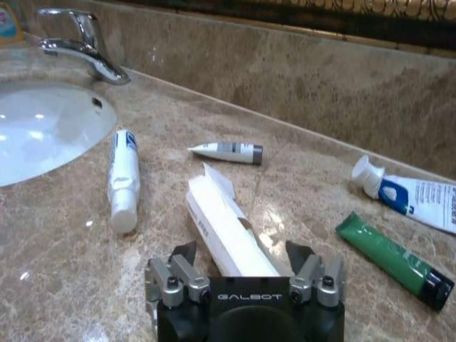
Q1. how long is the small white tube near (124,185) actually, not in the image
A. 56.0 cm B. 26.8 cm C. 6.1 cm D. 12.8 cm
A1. D. 12.8 cm

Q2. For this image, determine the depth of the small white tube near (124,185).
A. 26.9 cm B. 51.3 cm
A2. A. 26.9 cm

